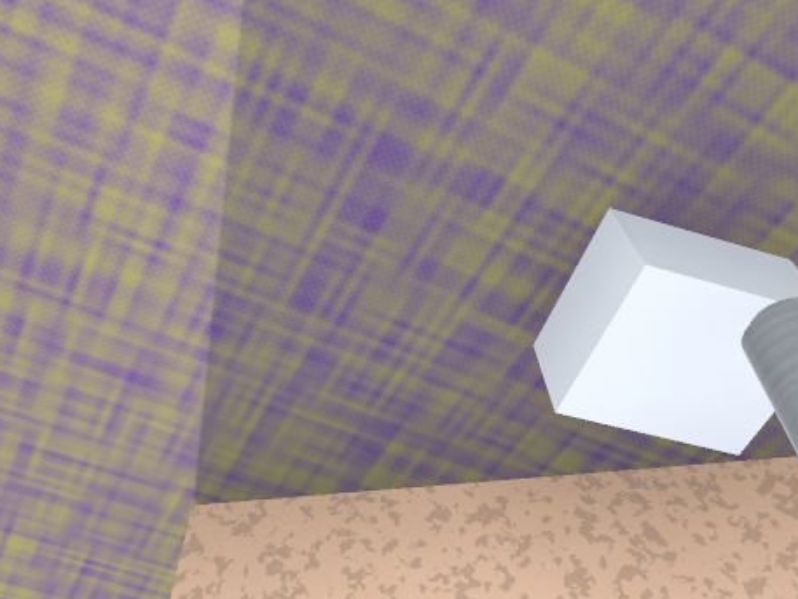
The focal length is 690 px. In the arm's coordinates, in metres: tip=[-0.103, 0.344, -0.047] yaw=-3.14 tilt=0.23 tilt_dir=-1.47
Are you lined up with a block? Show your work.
Block: at (664, 332)
Going straight down, the gripper lands at: (349, 208)
Error right in the picture: about 0.051 m
Error up in the picture: about -0.012 m
Picture right, in the arm's axes = (cos(yaw), sin(yaw)) = (cos(-3.14), sin(-3.14)) = (-1.000, -0.002)
Picture up, in the arm's axes = (-sin(yaw), cos(yaw)) = (0.002, -1.000)
Move = error right * picture right + error up * picture up = 0.051 * (-1.000, -0.002) + (-0.012) * (0.002, -1.000) = (-0.051, 0.012) m
Goal = tip + move = (-0.103, 0.344) + (-0.051, 0.012) = (-0.154, 0.356) m
Distance to move = sqrt((-0.051)^2 + 0.012^2) = 0.052 m
Lined up (within 0.02 m)? 0.052 >= 0.02, so no
